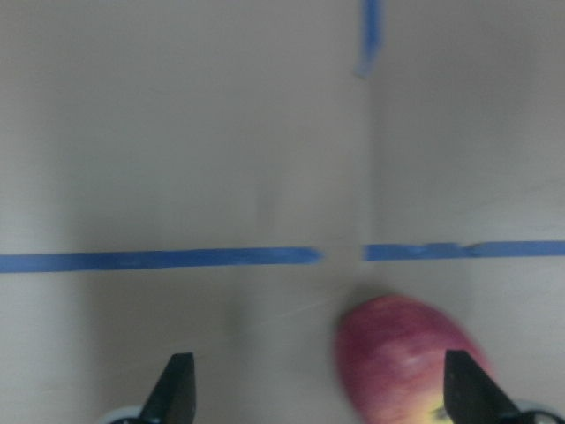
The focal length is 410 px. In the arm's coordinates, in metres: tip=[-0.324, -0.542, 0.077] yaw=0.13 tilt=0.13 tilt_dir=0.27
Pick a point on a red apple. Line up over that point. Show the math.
Red apple: at (393, 340)
Spot straight below the gripper: (289, 298)
Offset right in the image ~ 0.043 m
Offset up in the image ~ -0.009 m
Image right, in the arm's axes = (cos(yaw), sin(yaw)) = (cos(0.13), sin(0.13)) = (0.992, 0.130)
Image up, in the arm's axes = (-sin(yaw), cos(yaw)) = (-0.130, 0.992)
Move = offset right * image right + offset up * image up = 0.043 * (0.992, 0.130) + (-0.009) * (-0.130, 0.992) = (0.044, -0.003) m
Goal = tip + move = (-0.324, -0.542) + (0.044, -0.003) = (-0.280, -0.545) m
Length of the move = sqrt(0.044**2 + (-0.003)**2) = 0.044 m
Lined up before moving (within 0.02 m)? 0.044 >= 0.02, so no
